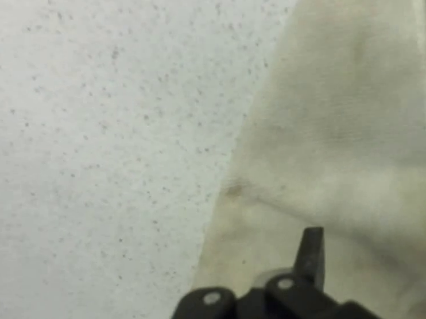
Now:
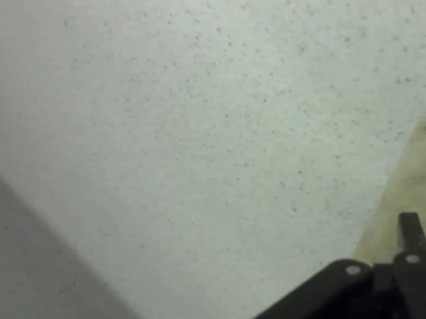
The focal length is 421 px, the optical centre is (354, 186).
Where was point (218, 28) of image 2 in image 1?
[12, 110]
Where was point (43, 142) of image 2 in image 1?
out of view
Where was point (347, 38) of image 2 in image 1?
[146, 116]
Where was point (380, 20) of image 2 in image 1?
[173, 101]
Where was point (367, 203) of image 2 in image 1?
[190, 260]
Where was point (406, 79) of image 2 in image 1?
[205, 149]
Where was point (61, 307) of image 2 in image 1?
out of view
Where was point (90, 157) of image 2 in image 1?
out of view
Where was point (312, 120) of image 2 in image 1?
[125, 191]
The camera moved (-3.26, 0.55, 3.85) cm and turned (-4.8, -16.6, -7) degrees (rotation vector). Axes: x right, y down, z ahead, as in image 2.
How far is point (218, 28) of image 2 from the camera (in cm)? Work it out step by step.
In image 1: (12, 110)
Lens distortion: small
Without the rotation = (12, 110) rotated by (4.8, 16.6, 7) degrees = (186, 59)
Disparity in x = 186 − 218 = -32 px
Pixels from centre = 186 − 354 = -168 px
Depth = (focal length × move right − pixels from centre × move ahead) ÷ disparity = (421 × (-3.26) − (-168) × 3.85) ÷ (-32) = (-1372.46 − (-646.8)) ÷ (-32) = -725.66 ÷ (-32) = 22.7 cm
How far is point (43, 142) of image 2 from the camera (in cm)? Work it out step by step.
In image 1: out of view, so can't triangulate
Depth ≈ 37.3 cm
